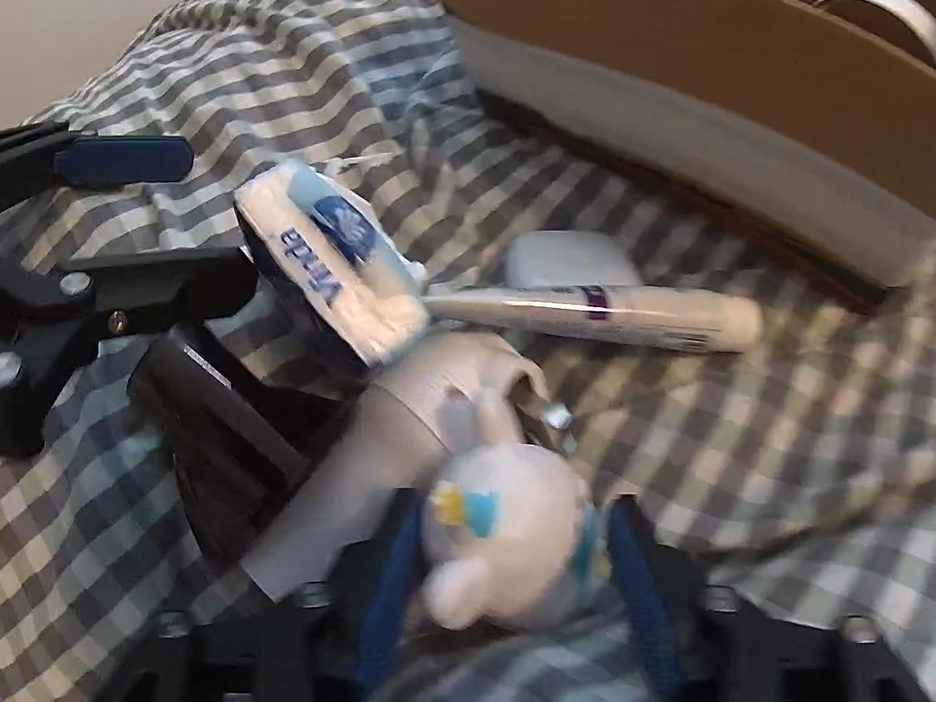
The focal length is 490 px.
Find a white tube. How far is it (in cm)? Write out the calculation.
Position in the image: (665, 318)
Edge pixels: (591, 339), (593, 286)
Span in the image = √((593 − 591)² + (339 − 286)²) = 53 px
Real span ≈ 1.6 cm
Distance from the camera = focal length × real span / span in the image = 490 × 1.6 / 53 = 14.8 cm
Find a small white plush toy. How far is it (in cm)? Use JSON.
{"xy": [510, 519], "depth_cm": 9.8}
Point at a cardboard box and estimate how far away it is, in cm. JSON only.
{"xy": [696, 67], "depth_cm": 11.9}
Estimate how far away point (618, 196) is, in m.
0.198
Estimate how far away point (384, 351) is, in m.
0.101
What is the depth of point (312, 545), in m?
0.121
